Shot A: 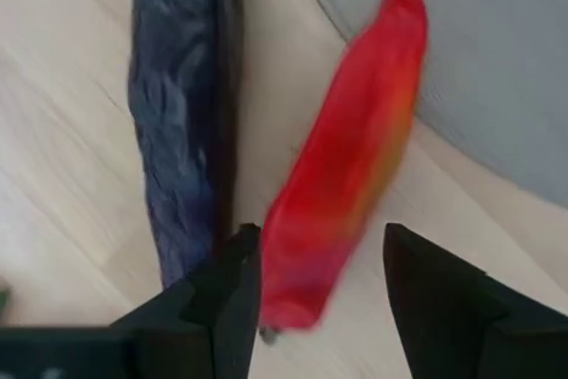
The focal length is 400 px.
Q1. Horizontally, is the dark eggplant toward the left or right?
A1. Left.

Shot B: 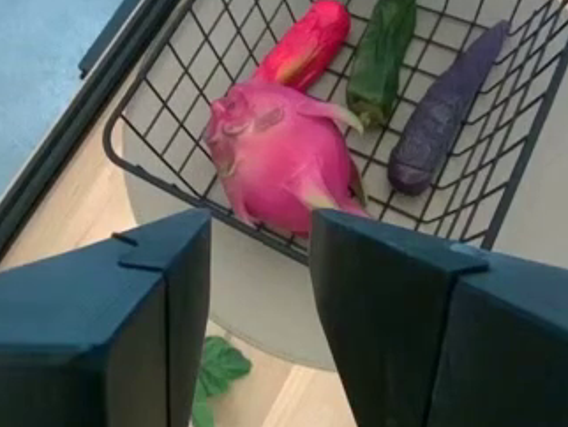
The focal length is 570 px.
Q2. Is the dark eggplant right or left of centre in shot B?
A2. Right.

